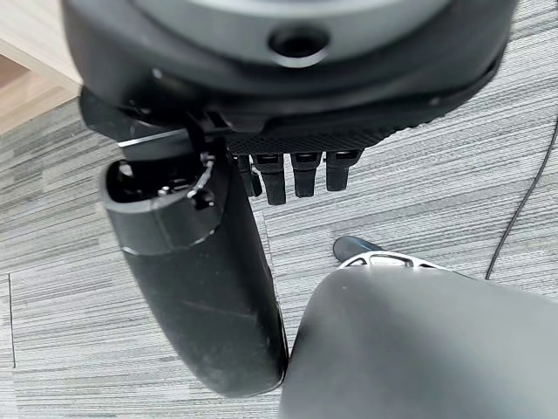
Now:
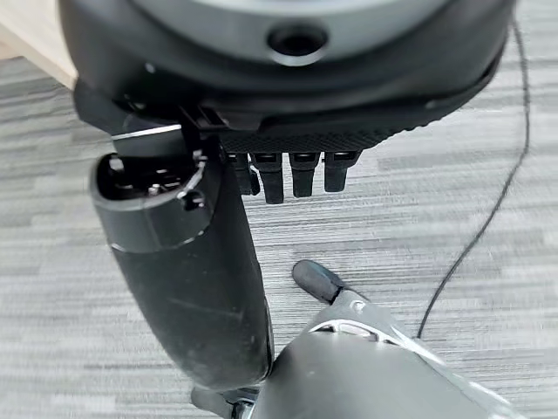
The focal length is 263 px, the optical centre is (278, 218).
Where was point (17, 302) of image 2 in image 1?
[97, 311]
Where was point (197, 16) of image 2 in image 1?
on the gripper
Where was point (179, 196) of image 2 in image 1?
moved
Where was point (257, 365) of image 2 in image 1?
on the gripper
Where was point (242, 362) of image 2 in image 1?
on the gripper
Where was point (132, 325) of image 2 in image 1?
hidden
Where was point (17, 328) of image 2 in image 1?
[101, 333]
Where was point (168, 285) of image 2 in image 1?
on the gripper
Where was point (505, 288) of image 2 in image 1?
out of view
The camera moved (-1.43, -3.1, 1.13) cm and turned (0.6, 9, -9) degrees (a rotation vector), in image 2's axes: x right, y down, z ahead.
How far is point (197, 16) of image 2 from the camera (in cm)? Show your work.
Same point in image 1: it moves with the camera, so can't triangulate
Depth by eye ≈ 3.7 cm
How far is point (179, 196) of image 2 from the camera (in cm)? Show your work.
Same point in image 1: it moved, so can't triangulate
Depth by eye ≈ 5.5 cm
